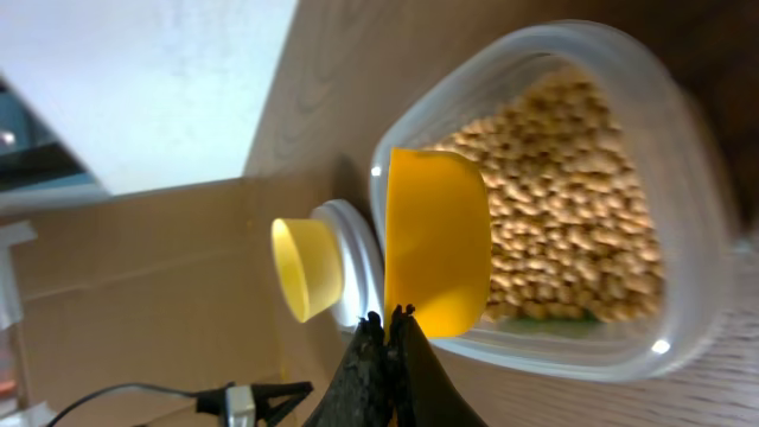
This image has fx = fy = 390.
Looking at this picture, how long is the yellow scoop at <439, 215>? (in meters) 0.055 meters
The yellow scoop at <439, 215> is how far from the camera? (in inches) 4.3 inches
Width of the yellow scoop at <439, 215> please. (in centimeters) 3.0 centimeters
